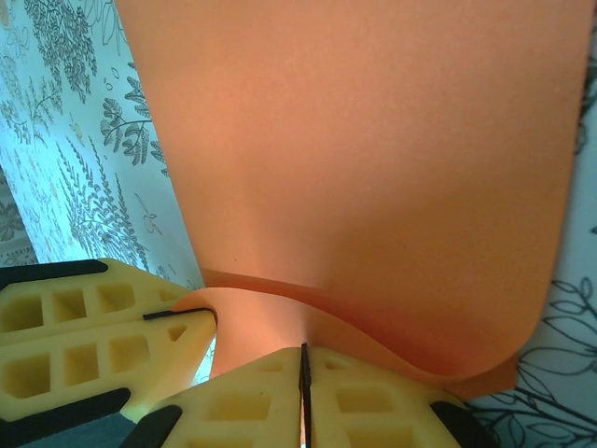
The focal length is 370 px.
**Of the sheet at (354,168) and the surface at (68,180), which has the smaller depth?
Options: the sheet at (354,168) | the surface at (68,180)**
the sheet at (354,168)

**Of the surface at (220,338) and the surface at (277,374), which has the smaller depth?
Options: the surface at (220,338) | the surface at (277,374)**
the surface at (277,374)

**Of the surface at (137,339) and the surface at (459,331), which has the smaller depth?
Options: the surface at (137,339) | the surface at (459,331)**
the surface at (459,331)

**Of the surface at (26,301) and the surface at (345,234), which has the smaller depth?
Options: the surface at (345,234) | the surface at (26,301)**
the surface at (345,234)

